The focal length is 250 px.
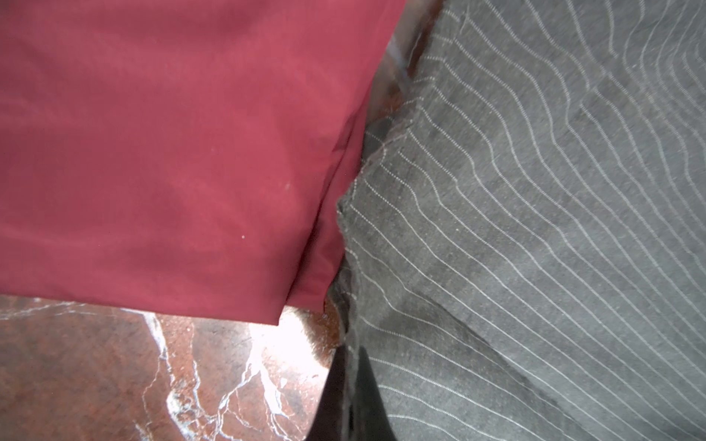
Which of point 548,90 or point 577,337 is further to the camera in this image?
point 577,337

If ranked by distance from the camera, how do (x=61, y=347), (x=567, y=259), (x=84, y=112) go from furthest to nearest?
(x=567, y=259), (x=61, y=347), (x=84, y=112)

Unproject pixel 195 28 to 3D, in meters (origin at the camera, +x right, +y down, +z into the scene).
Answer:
(-0.052, -0.059, 0.082)

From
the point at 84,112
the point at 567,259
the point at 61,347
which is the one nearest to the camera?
the point at 84,112

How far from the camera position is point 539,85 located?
128 mm

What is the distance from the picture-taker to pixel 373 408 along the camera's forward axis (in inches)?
2.56

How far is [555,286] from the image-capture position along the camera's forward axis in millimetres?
156

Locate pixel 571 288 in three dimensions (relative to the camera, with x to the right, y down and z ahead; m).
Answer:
(0.139, 0.041, 0.159)

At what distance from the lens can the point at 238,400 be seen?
13.7cm

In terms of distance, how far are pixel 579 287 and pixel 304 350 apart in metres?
0.177

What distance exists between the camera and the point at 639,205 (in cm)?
15.8

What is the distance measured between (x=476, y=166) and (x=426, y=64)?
53 millimetres

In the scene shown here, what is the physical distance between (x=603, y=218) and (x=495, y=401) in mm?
125

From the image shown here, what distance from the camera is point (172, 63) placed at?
8.3 centimetres

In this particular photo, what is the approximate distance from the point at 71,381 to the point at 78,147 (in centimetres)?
10.8

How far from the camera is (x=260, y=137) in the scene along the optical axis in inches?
3.78

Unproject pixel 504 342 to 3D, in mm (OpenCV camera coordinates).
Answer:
(94, 71, 156)

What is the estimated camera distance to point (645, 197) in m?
0.158

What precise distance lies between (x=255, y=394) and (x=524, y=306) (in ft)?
0.538

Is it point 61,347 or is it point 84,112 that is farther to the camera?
point 61,347

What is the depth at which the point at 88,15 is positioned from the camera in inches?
2.98

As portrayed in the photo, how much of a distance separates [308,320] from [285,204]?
0.068 meters

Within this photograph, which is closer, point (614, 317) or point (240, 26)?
point (240, 26)
